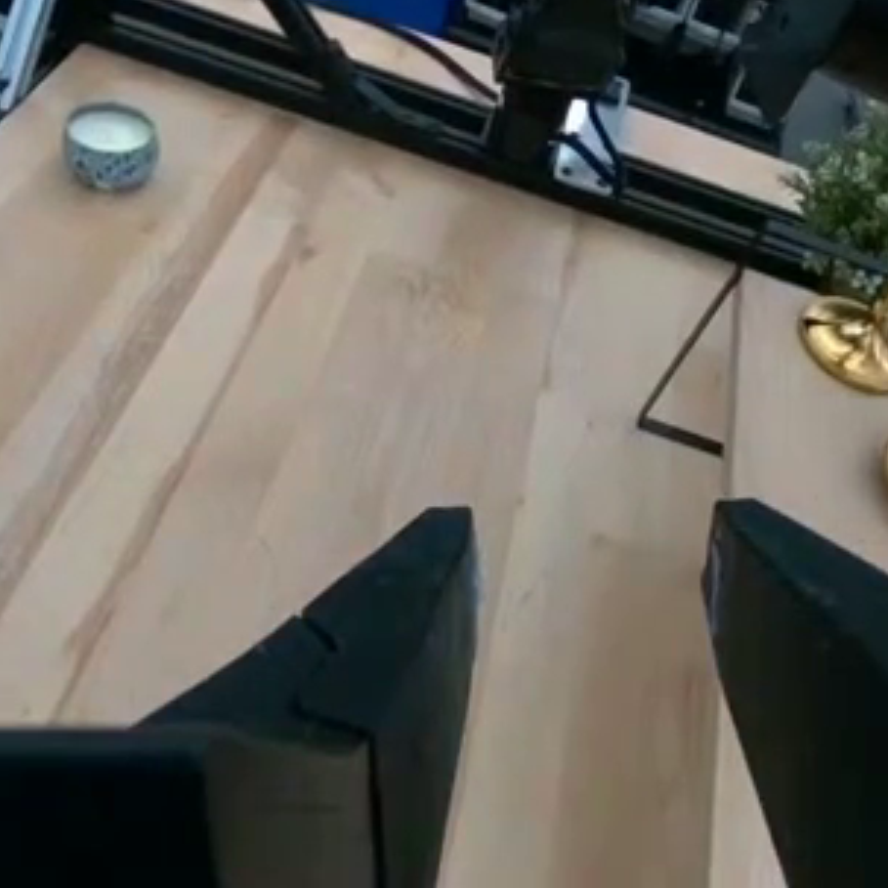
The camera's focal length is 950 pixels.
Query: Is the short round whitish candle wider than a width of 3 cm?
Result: Yes
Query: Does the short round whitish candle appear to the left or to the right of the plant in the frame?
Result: Left
